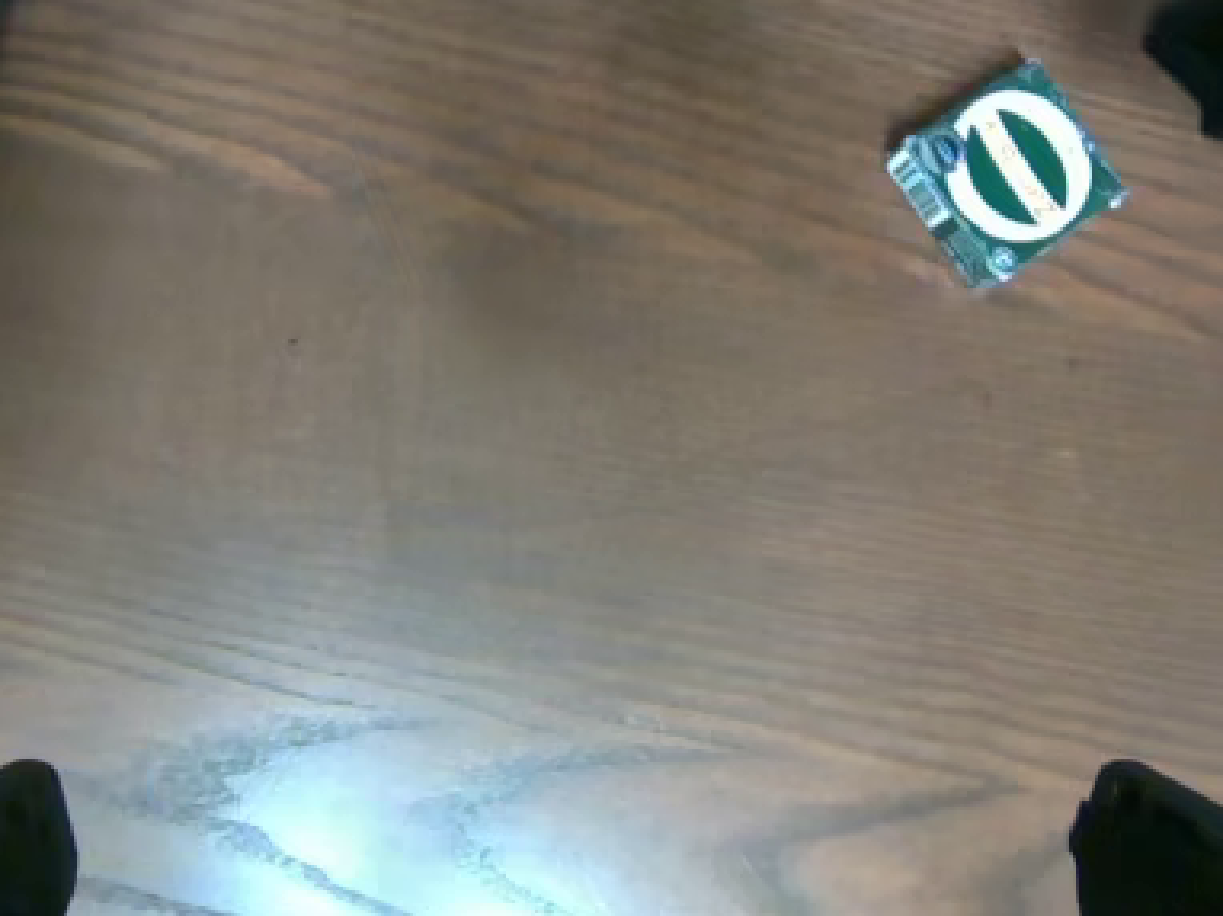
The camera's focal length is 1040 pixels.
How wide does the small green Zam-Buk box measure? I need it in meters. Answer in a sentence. The small green Zam-Buk box has a width of 0.069 m.
